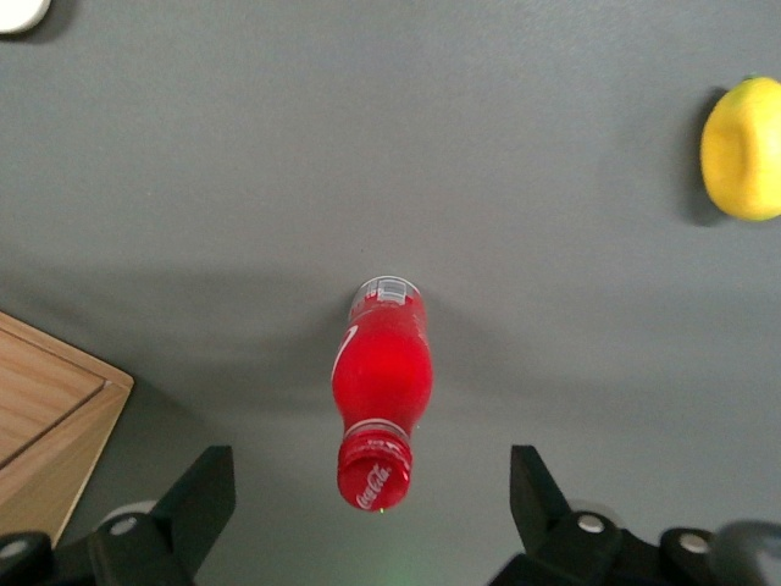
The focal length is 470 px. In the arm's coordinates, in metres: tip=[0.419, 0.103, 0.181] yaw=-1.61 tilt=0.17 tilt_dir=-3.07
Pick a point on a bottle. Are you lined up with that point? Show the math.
Bottle: at (381, 379)
Spot straight below the gripper: (369, 419)
Error right in the image ≈ 0.004 m
Error up in the image ≈ -0.001 m
Image right, in the arm's axes = (cos(yaw), sin(yaw)) = (cos(-1.61), sin(-1.61)) = (-0.039, -0.999)
Image up, in the arm's axes = (-sin(yaw), cos(yaw)) = (0.999, -0.039)
Move = error right × image right + error up × image up = 0.004 × (-0.039, -0.999) + (-0.001) × (0.999, -0.039) = (-0.001, -0.004) m
Goal = tip + move = (0.419, 0.103) + (-0.001, -0.004) = (0.418, 0.099) m
Distance to move = √((-0.001)² + (-0.004)²) = 0.004 m
Lined up (within 0.02 m)? 0.004 < 0.02, so yes
